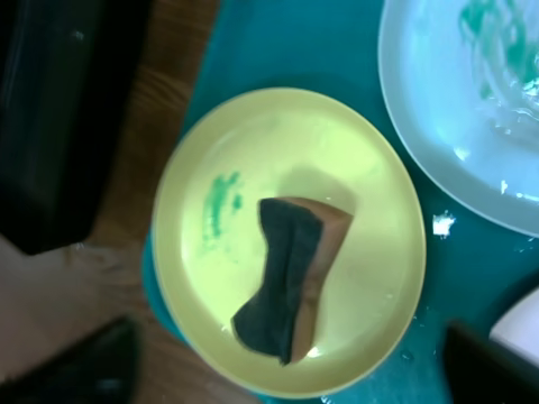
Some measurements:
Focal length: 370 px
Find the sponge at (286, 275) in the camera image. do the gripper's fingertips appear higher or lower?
Lower
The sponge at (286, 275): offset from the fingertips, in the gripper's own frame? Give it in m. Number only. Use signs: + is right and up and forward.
[-0.002, -0.054, 0.099]
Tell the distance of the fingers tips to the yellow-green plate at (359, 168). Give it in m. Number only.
0.138
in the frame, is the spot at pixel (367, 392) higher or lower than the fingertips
Lower
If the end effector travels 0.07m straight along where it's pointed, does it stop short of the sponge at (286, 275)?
Yes
